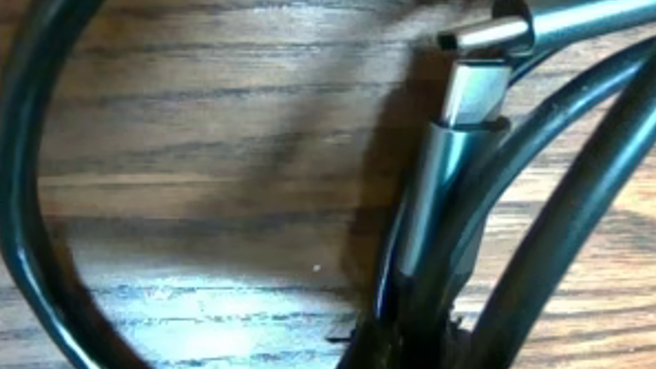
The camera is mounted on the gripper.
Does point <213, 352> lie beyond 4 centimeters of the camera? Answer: Yes.
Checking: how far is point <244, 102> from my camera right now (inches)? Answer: 3.5 inches.
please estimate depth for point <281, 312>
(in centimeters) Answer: 10.5 centimeters.
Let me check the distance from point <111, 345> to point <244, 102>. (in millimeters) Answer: 38 millimeters.
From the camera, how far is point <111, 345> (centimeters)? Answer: 10.2 centimeters.
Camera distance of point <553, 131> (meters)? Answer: 0.082 meters.
